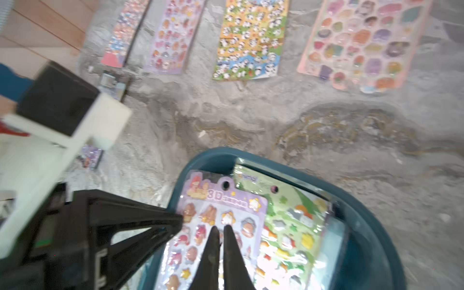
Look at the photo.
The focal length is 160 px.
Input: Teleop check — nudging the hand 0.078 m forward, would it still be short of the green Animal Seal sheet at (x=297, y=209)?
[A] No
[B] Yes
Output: [A] No
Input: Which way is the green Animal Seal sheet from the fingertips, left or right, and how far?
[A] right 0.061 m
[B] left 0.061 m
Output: [A] right 0.061 m
